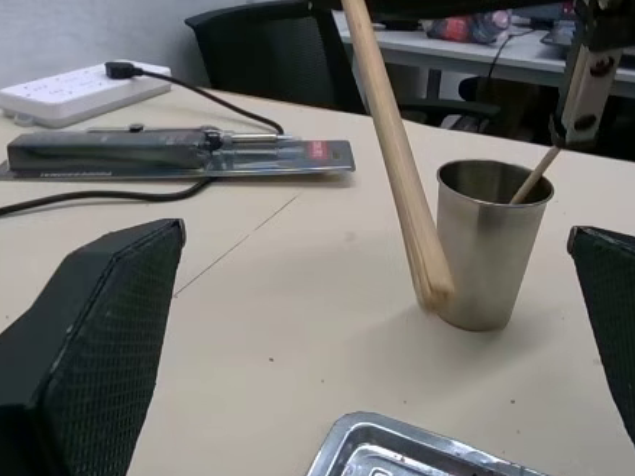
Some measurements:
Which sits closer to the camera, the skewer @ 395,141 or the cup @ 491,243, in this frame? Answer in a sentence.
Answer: I'd say the skewer.
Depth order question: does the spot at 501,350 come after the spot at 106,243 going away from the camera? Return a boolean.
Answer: true
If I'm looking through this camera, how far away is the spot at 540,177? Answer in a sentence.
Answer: The depth is 31 centimeters.
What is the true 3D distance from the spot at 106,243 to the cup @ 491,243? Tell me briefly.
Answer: About 25 centimeters, straight-line.
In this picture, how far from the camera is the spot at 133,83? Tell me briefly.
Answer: Depth: 71 centimeters.
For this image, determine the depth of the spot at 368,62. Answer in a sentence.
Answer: It's about 12 centimeters away.
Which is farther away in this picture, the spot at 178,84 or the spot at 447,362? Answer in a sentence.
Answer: That would be the spot at 178,84.
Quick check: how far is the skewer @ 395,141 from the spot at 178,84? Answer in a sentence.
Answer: They're about 68 centimeters apart.
